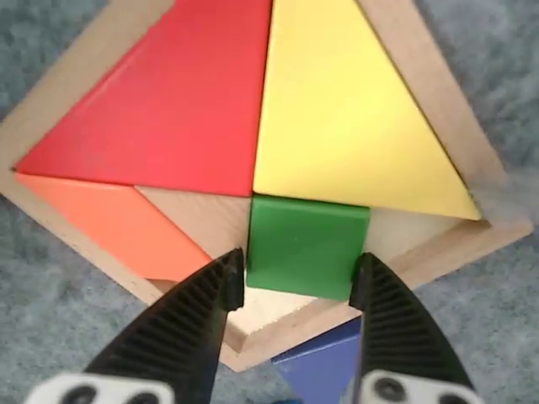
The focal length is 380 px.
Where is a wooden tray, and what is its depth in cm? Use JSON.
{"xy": [434, 93], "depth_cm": 9.9}
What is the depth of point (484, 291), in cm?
14.4
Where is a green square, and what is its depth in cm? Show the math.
Location: (307, 240)
Opposite edges: (248, 240), (359, 255)
Size in pixels = sqrt((359 - 248)^2 + (255 - 240)^2) = 112 px
Physical size ≈ 3.5 cm
Depth = focal length * physical size / size in pixels = 380 * 3.5 / 112 = 11.9 cm
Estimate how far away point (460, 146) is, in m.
0.106
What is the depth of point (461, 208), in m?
0.115
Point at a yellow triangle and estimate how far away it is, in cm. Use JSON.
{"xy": [345, 110], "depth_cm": 10.1}
